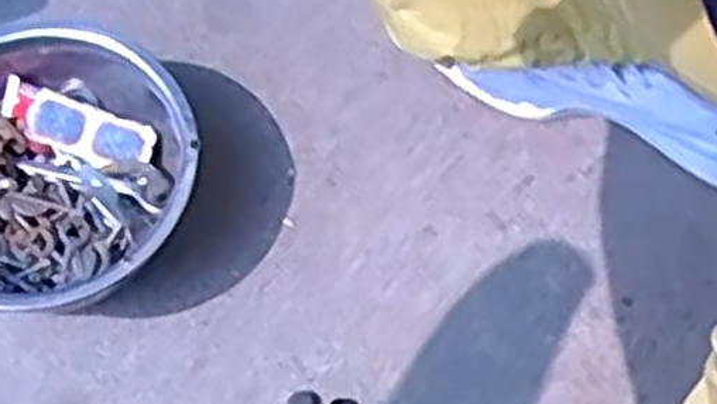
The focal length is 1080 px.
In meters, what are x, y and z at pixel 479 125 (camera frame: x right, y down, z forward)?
(0.079, -0.051, 0.733)

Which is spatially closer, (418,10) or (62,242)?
(418,10)

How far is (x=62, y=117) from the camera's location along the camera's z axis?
66.5 cm

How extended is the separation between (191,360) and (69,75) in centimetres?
20.0

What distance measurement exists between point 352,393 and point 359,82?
22.2 centimetres

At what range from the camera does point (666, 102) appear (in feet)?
2.17

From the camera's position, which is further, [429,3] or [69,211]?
[69,211]

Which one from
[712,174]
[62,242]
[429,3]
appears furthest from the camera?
[712,174]

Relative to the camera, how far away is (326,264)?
0.68 metres

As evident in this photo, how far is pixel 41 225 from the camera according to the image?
0.65m

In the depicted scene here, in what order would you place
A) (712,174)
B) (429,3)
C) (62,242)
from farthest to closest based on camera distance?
(712,174) → (62,242) → (429,3)

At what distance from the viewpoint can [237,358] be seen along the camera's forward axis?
2.121 ft

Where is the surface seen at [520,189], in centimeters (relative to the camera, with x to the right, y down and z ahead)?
(10.3, -0.8, 71.0)

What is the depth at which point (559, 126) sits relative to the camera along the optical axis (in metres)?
0.73

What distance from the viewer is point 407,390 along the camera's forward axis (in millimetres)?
643

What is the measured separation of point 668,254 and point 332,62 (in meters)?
0.25

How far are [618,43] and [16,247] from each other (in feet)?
1.22

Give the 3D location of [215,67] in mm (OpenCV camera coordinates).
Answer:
(-99, -94, 744)

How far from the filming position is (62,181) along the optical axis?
2.180 ft

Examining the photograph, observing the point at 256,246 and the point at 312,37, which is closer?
the point at 256,246

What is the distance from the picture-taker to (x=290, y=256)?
679 mm

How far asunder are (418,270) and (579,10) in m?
0.18
